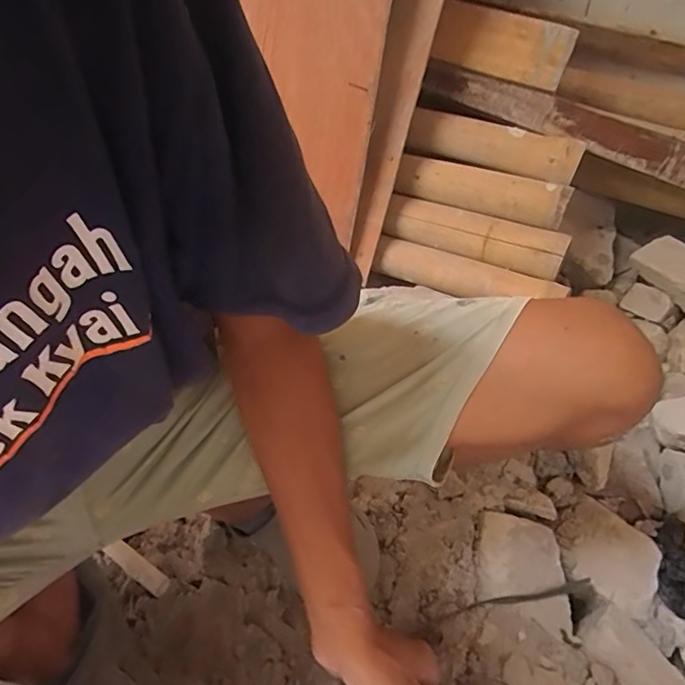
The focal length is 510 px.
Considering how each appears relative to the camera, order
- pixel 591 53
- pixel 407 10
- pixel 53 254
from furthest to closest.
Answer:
pixel 591 53, pixel 407 10, pixel 53 254

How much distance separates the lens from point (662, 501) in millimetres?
732

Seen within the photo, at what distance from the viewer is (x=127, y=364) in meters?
0.272

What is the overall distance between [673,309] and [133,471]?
3.099 feet

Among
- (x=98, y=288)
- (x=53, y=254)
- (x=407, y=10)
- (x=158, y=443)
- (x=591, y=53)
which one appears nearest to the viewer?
(x=53, y=254)

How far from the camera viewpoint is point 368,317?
1.443 ft

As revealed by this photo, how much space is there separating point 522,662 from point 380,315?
1.378 feet

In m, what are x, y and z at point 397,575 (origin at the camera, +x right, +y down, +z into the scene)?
(0.067, 0.284, 0.621)

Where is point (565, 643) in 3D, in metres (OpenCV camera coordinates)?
(0.251, 0.339, 0.575)

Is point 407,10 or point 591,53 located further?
point 591,53

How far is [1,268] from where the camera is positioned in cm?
18.6

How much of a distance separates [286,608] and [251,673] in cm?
7.4

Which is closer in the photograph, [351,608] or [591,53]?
[351,608]

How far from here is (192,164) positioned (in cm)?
21.0

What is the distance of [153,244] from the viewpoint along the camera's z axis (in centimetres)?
22.3

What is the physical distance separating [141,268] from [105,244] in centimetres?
1.8

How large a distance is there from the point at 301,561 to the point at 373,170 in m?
0.669

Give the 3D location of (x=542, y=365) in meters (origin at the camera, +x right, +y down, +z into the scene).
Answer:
(0.149, 0.017, 0.379)

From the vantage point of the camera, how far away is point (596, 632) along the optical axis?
58.2 cm

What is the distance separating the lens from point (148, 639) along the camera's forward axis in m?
0.592

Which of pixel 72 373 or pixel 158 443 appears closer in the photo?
pixel 72 373

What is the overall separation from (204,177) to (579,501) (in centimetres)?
69.0

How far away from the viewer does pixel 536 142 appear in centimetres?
85.2
